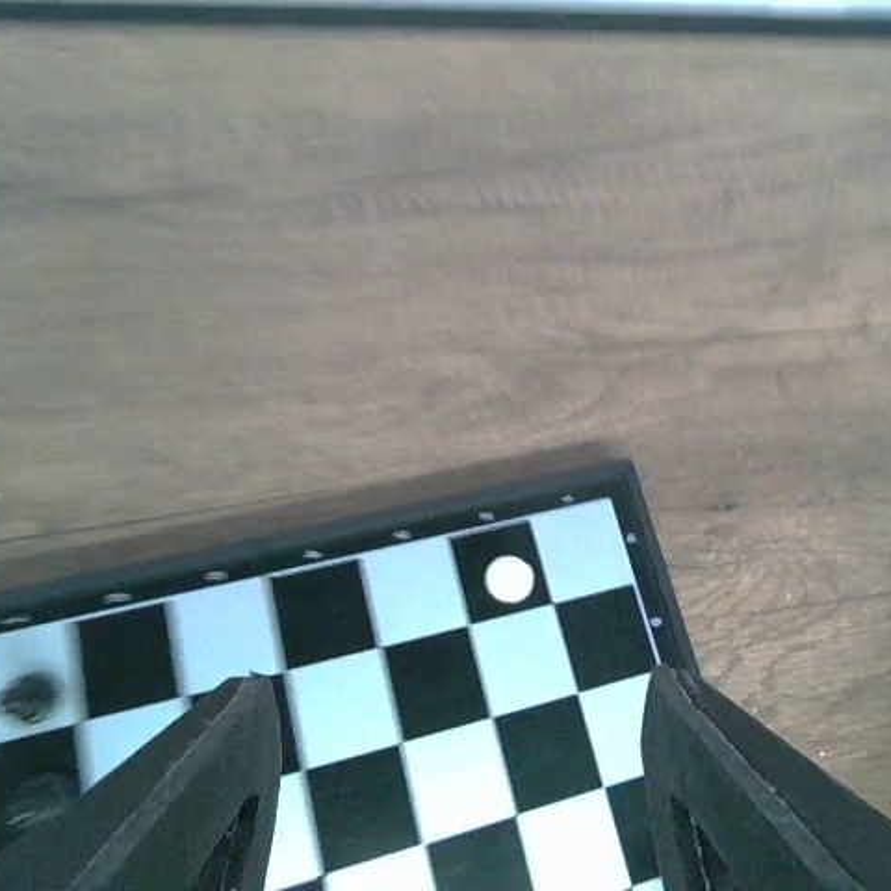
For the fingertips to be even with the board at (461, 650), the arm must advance 128 mm.
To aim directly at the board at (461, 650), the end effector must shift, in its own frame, down.
